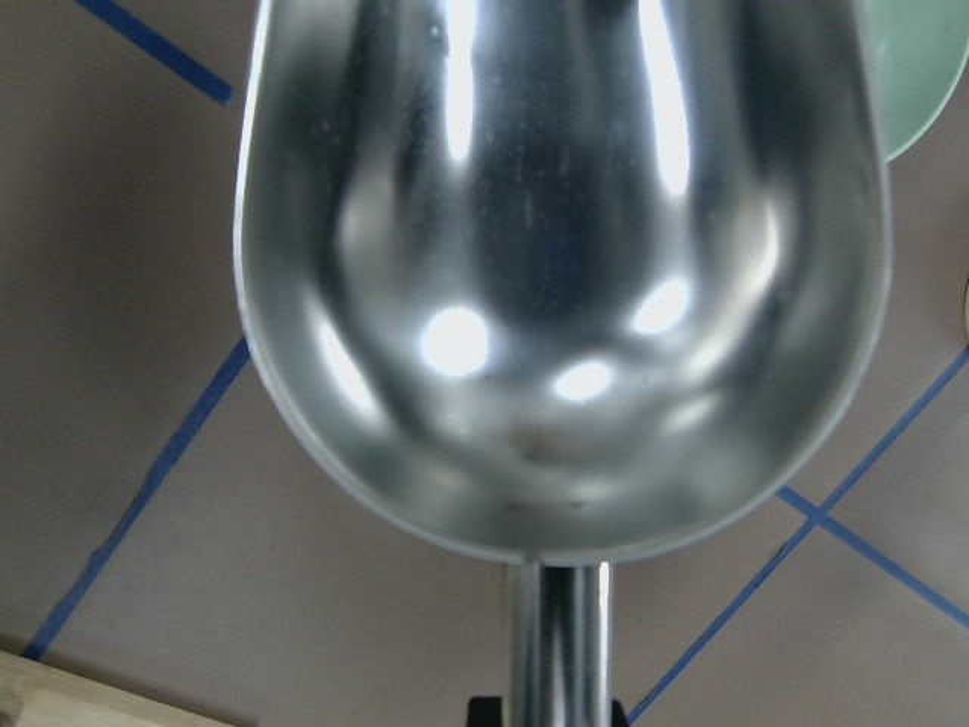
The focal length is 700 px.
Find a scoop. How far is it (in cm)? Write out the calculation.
Location: (563, 246)
Opposite edges: (256, 363), (865, 363)
Apparent size = 865 - 256 = 609 px
Real size ≈ 9.3 cm
Distance = focal length × real size / apparent size = 700 × 9.3 / 609 = 10.7 cm
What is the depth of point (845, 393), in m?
0.107
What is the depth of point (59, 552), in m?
0.390
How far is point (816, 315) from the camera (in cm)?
10.5
